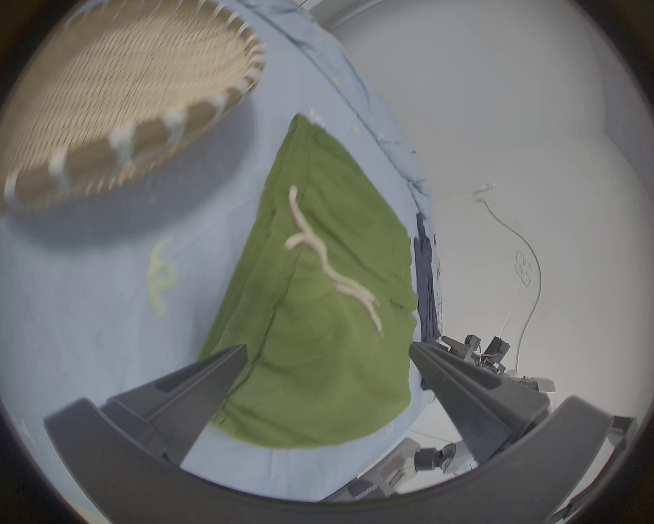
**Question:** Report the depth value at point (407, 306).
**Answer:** 38.0 cm.

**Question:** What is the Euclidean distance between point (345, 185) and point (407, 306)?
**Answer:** 29.5 cm.

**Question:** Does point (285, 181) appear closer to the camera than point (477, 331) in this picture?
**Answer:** Yes.

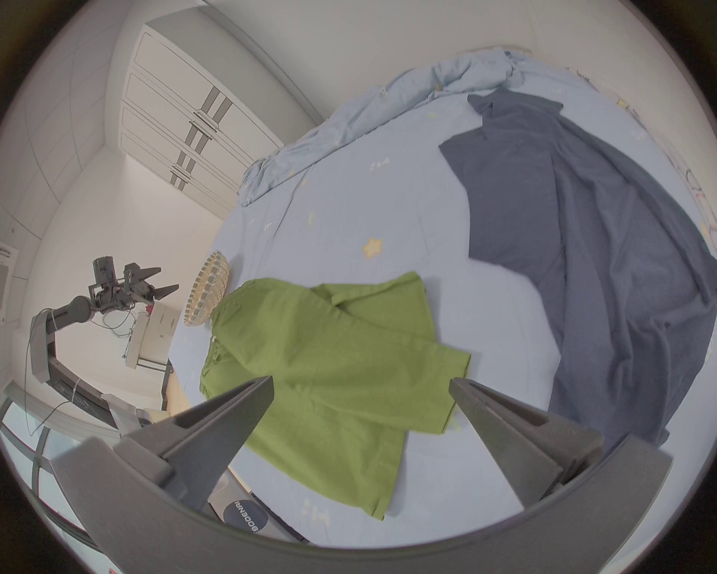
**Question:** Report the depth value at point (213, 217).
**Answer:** 200.3 cm.

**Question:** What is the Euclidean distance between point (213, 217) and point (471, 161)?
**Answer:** 273.6 cm.

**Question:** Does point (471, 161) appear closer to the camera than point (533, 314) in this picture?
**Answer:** No.

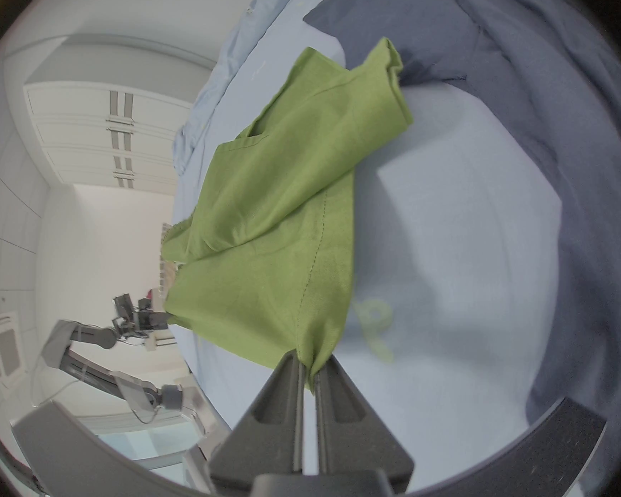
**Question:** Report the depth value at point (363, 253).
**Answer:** 10.4 cm.

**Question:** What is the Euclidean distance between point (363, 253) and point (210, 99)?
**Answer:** 78.9 cm.

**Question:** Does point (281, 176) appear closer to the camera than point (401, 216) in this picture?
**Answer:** No.

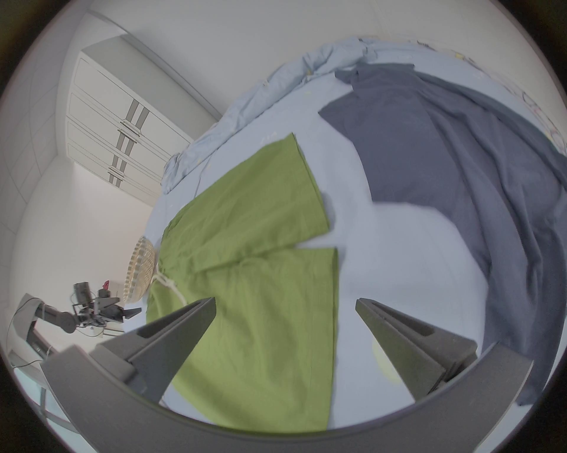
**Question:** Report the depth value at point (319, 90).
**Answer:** 35.3 cm.

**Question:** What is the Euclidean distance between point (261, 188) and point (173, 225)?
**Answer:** 37.4 cm.

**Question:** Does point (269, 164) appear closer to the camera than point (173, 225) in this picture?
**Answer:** Yes.

